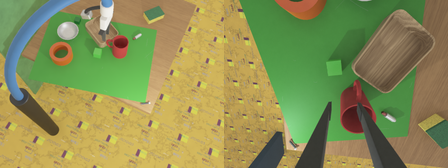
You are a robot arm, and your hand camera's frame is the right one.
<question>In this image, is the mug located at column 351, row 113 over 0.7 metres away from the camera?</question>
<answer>no</answer>
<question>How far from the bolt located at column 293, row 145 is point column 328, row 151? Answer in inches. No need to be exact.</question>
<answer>6 inches</answer>
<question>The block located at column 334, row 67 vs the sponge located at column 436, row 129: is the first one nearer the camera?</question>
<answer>yes</answer>
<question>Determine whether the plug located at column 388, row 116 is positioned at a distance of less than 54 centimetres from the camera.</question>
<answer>yes</answer>
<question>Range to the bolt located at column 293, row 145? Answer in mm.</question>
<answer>375 millimetres</answer>
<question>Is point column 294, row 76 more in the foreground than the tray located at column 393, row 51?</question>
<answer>no</answer>
